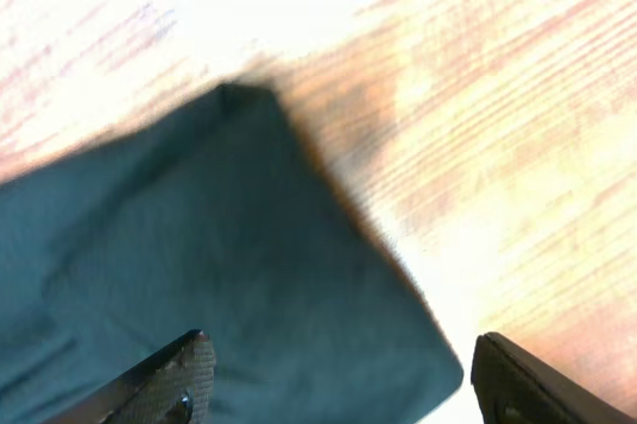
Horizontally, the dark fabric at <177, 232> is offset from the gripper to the left.
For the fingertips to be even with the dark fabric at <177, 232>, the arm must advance 8.5 centimeters.
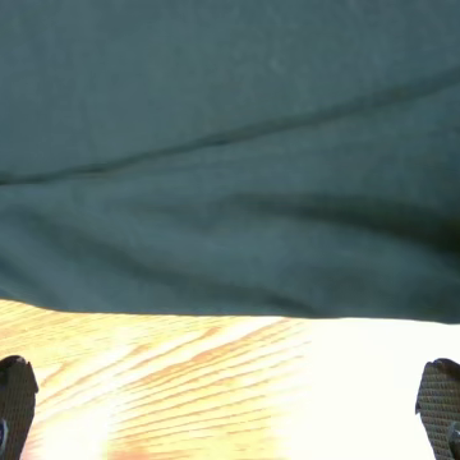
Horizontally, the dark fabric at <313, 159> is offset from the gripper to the right.
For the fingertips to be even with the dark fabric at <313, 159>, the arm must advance 14.4 centimeters.
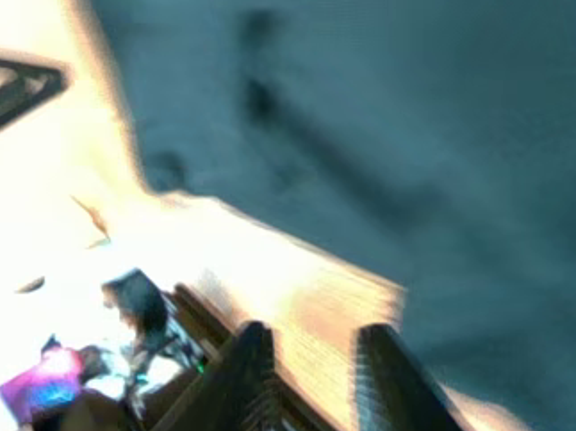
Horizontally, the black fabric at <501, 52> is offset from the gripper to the right.
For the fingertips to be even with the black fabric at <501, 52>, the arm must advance 5.6 centimeters.
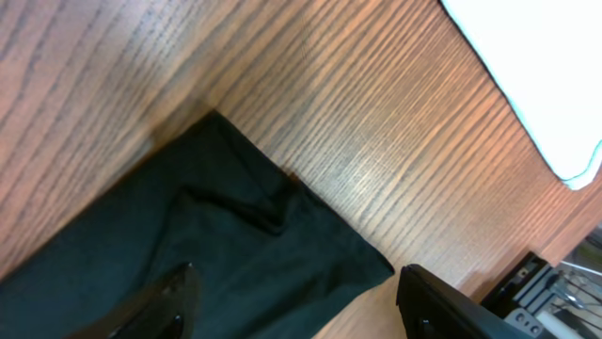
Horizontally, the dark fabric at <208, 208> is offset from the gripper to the left.
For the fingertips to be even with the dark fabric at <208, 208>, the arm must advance 9.2 centimeters.
